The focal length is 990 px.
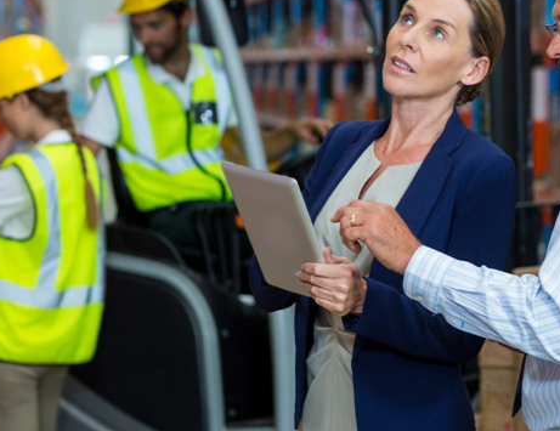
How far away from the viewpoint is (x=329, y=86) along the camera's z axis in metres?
13.2

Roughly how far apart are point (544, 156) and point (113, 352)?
3.92 meters

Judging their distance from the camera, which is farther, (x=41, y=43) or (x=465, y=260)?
(x=41, y=43)

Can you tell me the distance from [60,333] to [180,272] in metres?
0.44

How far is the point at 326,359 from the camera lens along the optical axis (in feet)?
6.92

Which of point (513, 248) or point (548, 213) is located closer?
point (513, 248)

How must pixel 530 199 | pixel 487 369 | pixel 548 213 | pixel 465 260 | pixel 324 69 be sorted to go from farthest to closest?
pixel 324 69
pixel 548 213
pixel 530 199
pixel 487 369
pixel 465 260

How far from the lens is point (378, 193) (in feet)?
6.70

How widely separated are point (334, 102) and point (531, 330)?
10319 mm

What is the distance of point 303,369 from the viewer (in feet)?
7.08

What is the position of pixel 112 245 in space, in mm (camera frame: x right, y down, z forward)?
(-614, 110, 3689)

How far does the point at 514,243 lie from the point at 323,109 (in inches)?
365

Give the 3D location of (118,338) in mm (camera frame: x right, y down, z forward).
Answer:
(-584, 444, 3657)

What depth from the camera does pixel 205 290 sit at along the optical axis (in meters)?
3.44

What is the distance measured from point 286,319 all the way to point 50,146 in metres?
0.97

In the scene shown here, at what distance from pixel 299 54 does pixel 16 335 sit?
396 inches

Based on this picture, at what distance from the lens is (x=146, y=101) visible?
12.3 ft

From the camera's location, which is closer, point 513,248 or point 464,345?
point 464,345

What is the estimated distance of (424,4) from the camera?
79.6 inches

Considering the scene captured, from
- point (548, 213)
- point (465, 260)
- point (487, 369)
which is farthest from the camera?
point (548, 213)

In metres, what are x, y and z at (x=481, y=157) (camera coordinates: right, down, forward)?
(0.40, -0.12, 1.95)

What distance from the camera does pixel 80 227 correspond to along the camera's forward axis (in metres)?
3.38

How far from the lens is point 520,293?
5.17ft
